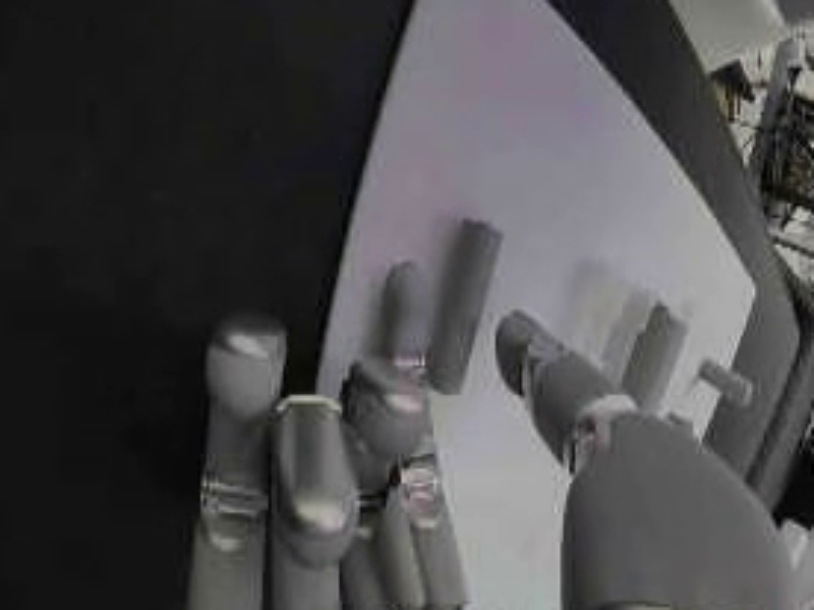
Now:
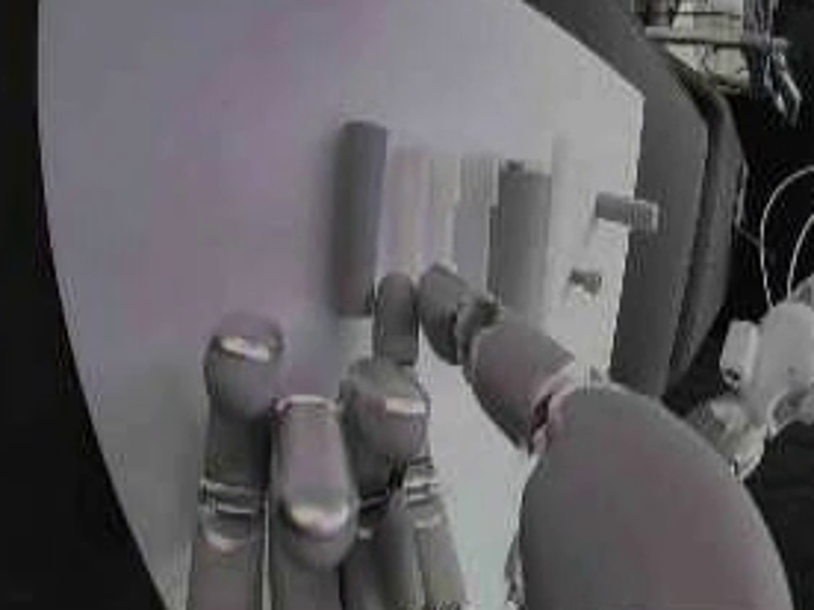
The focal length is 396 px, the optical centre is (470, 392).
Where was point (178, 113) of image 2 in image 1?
[470, 145]
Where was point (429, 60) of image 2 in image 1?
[623, 199]
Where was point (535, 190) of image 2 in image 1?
[670, 336]
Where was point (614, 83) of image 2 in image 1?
[734, 266]
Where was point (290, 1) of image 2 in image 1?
[556, 112]
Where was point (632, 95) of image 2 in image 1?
[746, 282]
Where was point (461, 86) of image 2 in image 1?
[638, 228]
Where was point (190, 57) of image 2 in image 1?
[489, 112]
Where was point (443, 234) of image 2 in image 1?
[597, 334]
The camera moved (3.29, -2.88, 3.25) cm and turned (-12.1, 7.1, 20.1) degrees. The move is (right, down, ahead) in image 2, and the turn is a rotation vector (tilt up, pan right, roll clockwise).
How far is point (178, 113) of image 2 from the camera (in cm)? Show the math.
In image 1: (470, 145)
Lens distortion: too large to triangulate
Depth ≈ 7.6 cm
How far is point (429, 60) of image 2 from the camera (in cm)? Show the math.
In image 1: (623, 199)
Lens distortion: too large to triangulate
Depth ≈ 12.8 cm
